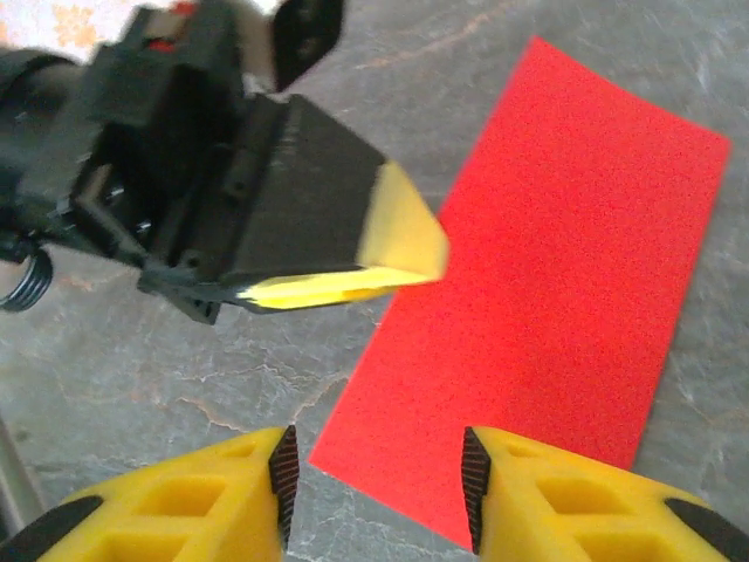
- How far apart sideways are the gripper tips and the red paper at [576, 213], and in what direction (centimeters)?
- Right: 7.6 centimeters
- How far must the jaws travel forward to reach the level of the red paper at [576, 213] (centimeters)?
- 10.2 centimeters
